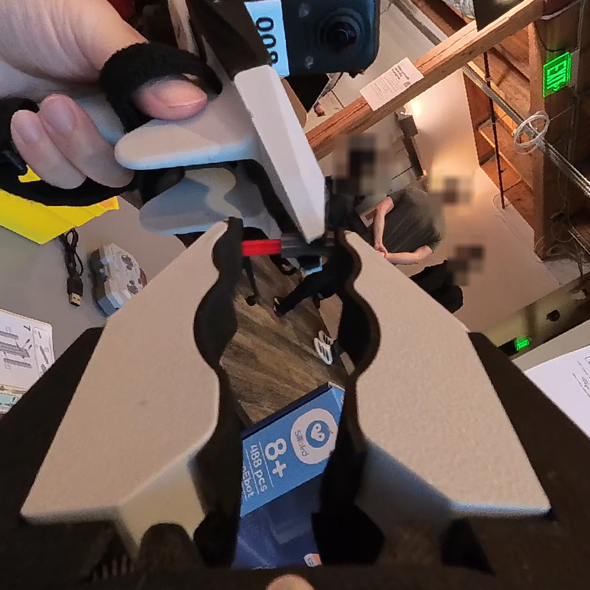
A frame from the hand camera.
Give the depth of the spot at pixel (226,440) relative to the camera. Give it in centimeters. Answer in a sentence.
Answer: I'd say 7.8cm.
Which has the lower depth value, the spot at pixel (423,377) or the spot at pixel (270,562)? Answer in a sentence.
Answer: The spot at pixel (423,377) is in front.
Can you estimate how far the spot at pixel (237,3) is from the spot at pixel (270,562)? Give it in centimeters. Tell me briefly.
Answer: Just about 39.0cm.
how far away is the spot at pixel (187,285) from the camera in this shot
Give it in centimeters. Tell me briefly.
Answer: Somewhere near 10.5cm.
